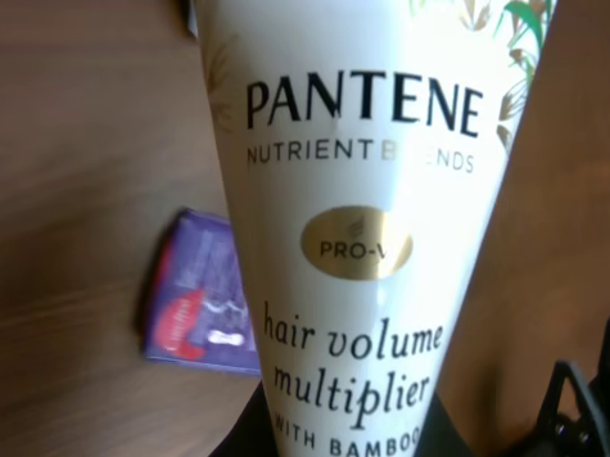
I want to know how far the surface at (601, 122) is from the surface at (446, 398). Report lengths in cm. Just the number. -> 56.8
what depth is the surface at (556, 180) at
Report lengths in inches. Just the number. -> 25.6
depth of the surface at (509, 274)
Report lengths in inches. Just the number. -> 23.4
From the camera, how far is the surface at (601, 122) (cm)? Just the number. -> 71.0
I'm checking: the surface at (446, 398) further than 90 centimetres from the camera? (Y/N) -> N
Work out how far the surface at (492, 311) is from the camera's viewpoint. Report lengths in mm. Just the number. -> 579
